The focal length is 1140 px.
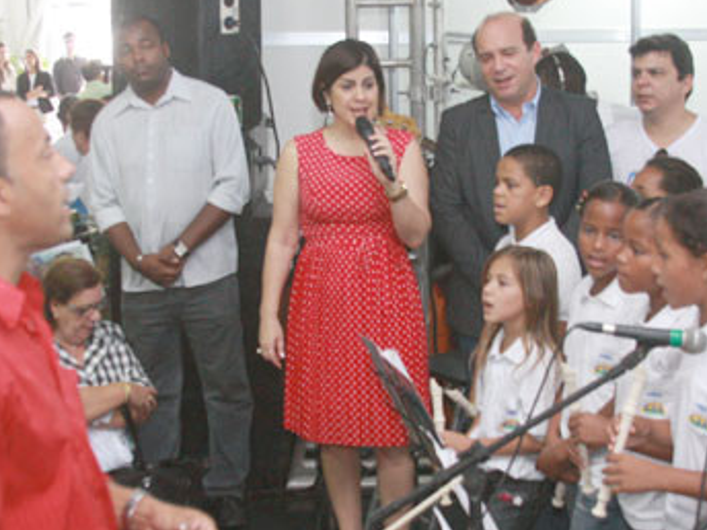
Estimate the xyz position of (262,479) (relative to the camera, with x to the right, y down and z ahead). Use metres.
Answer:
(-0.38, 0.88, 4.67)

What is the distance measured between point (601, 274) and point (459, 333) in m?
0.97

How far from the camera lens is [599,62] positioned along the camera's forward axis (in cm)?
676

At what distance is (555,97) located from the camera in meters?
3.81

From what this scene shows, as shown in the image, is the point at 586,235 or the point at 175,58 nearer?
the point at 586,235

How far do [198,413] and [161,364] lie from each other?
17.0 inches

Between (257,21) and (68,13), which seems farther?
(68,13)

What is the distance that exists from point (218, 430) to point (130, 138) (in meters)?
1.16

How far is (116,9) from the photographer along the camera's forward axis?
4.89 m

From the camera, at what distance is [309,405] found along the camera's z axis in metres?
3.53

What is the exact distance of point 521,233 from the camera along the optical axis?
331cm

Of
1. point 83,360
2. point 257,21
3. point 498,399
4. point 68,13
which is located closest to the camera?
point 498,399

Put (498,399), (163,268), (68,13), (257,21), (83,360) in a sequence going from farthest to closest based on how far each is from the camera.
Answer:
1. (68,13)
2. (257,21)
3. (163,268)
4. (83,360)
5. (498,399)

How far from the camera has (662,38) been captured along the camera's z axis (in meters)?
3.67

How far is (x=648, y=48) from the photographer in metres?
3.69

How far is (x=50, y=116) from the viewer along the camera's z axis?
37.8 feet

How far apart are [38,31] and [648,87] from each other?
33.4 feet

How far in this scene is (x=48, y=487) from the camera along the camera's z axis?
5.17 feet

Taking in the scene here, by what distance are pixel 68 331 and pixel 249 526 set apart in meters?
1.26

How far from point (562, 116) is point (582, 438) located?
1541 millimetres

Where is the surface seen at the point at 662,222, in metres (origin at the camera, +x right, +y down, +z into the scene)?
(0.65, -0.09, 2.39)

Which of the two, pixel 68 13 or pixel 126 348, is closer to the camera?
pixel 126 348

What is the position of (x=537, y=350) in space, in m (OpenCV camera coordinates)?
(0.46, 0.22, 2.88)
